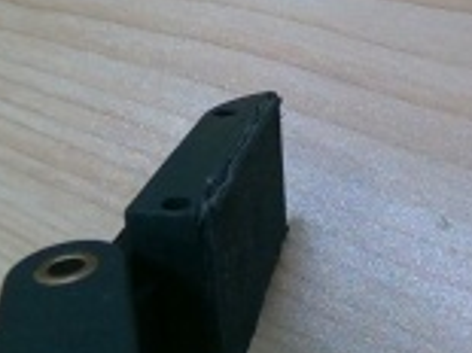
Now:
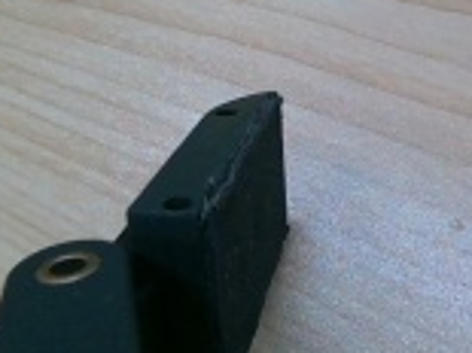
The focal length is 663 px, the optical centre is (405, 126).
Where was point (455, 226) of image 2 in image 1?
[441, 225]
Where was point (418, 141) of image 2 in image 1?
[404, 140]
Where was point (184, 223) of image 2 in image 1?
on the gripper
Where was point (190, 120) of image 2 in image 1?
[175, 124]
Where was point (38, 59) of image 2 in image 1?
[22, 68]
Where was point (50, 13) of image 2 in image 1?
[34, 22]
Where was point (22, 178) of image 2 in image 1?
[8, 187]
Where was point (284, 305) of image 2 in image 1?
[270, 309]
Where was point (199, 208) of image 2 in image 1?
on the gripper
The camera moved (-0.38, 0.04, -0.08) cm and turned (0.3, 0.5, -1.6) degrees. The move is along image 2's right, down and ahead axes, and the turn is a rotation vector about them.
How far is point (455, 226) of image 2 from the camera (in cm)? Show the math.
In image 1: (441, 225)
Lens distortion: small
With the camera's turn undone = (441, 225) rotated by (-0.3, -0.5, 1.6) degrees = (432, 229)
Parallax in x = 432 - 455 = -23 px
Pixels from centre = 432 - 405 = 27 px
Depth = (focal length · move right - pixels from centre · move ahead) / parallax = (663 · (-0.38) - 27 · (-0.08)) / (-23) = (-251.94 - (-2.16)) / (-23) = -249.78 / (-23) = 10.9 cm
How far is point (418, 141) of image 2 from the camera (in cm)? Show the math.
In image 1: (404, 140)
Lens distortion: small
With the camera's turn undone = (404, 140) rotated by (-0.3, -0.5, 1.6) degrees = (398, 143)
Parallax in x = 398 - 418 = -20 px
Pixels from centre = 398 - 405 = -7 px
Depth = (focal length · move right - pixels from centre · move ahead) / parallax = (663 · (-0.38) - (-7) · (-0.08)) / (-20) = (-251.94 - 0.56) / (-20) = -252.5 / (-20) = 12.6 cm
